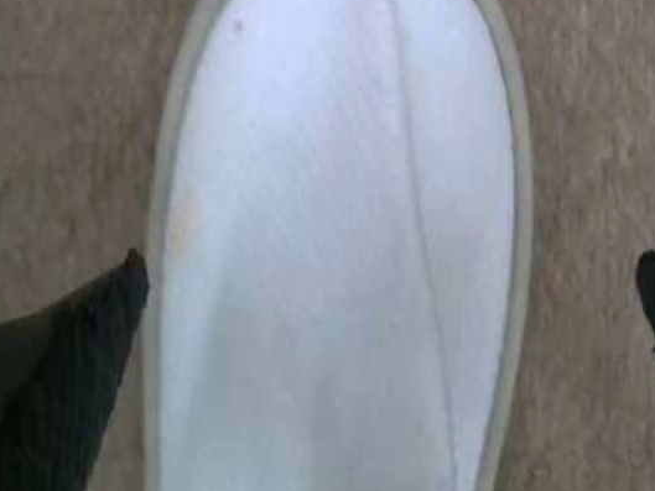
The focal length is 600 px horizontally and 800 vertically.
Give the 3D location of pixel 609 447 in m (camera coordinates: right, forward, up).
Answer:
(0.096, 0.198, -0.052)

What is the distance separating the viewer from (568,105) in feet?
0.682

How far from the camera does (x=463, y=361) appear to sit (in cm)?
18.0

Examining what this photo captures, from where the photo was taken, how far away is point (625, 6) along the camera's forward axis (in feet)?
0.690

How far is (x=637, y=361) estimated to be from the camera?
200mm

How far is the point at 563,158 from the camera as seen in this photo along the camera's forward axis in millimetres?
207

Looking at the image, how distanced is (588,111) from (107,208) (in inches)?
6.55

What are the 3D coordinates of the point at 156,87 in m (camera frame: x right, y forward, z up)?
(-0.057, 0.205, 0.040)

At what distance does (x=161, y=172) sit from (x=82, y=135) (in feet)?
0.100

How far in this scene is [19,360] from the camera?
0.286ft

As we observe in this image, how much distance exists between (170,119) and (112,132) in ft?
0.074

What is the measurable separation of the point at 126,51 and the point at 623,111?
0.171 meters

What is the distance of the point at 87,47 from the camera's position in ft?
0.668

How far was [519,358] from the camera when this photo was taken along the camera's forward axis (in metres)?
0.201

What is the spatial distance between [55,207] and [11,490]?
0.134 m

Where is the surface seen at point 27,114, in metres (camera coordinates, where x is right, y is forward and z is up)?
(-0.098, 0.201, 0.032)

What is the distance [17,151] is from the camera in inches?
7.89

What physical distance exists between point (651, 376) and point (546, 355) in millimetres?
37
